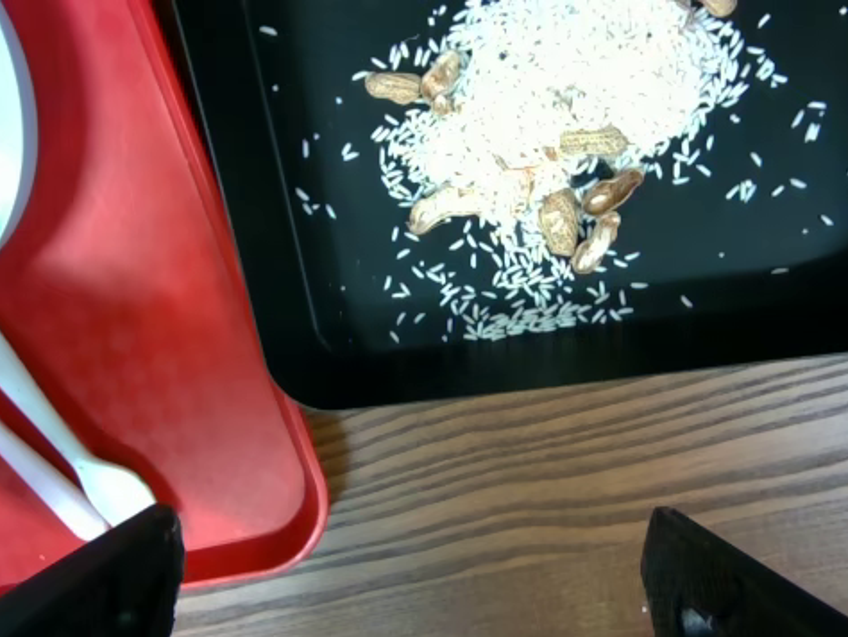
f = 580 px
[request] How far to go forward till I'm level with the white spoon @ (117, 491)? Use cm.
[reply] 15.7 centimeters.
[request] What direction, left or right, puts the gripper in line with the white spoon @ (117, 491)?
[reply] Confirmed: left.
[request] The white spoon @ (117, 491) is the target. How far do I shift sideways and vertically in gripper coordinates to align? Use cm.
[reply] Move 15.0 centimeters left and 12.8 centimeters down.
